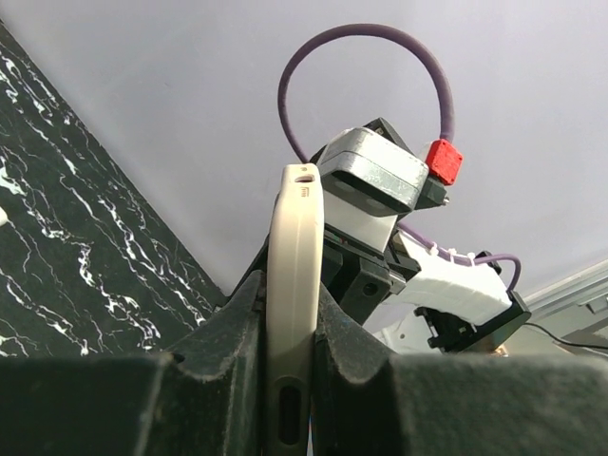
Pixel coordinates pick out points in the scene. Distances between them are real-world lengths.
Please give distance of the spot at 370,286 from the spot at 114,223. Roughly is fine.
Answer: Best guess: 21 inches.
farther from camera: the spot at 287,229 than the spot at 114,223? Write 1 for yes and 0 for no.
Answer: 0
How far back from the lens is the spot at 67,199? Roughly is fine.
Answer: The camera is 23 inches from the spot at 67,199.
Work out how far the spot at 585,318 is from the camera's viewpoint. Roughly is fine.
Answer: 33 inches.
